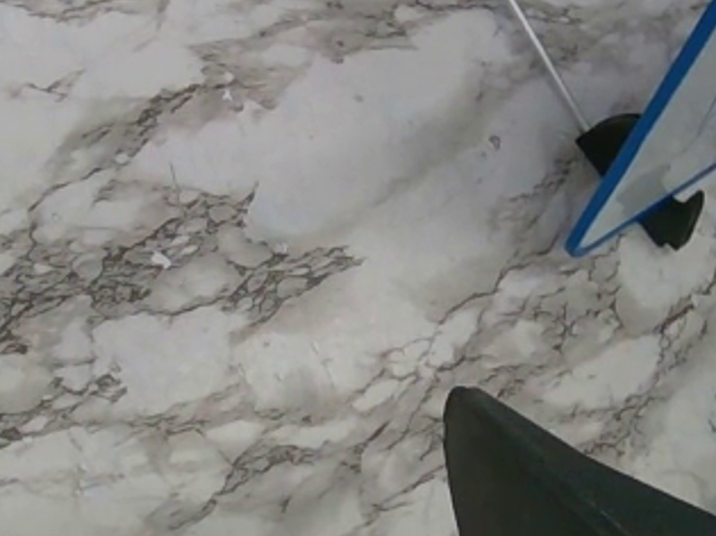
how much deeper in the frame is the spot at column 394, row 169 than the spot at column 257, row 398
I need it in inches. 2.4
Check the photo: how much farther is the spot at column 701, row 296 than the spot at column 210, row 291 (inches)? 4.4
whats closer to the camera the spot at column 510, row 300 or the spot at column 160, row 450 spot at column 160, row 450
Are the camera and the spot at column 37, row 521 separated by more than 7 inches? Yes
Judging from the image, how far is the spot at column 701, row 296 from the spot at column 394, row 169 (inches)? 7.1
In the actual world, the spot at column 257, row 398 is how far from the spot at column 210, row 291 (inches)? 1.9
